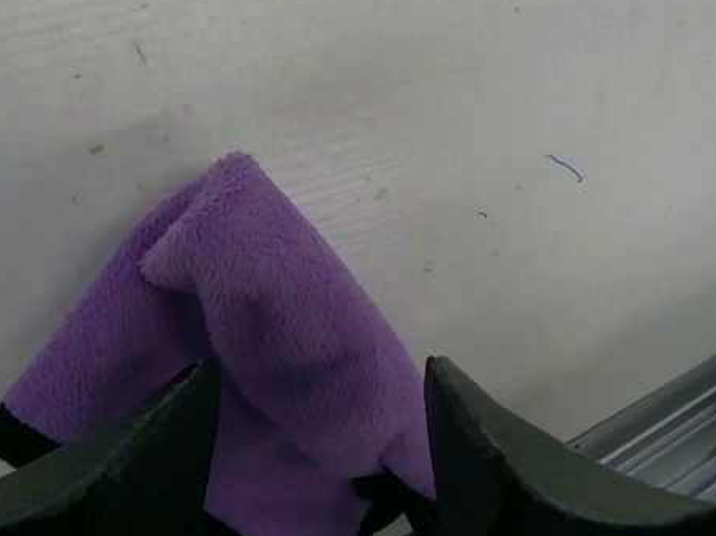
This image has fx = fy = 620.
Operator: What's the lateral misalignment of the purple cloth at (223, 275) relative to the jaws, in centimetres?
Robot: left by 2.5 cm
Operator: Along the approach vector, what's the offset from the TCP to the purple cloth, in centimetres?
Robot: about 1.9 cm
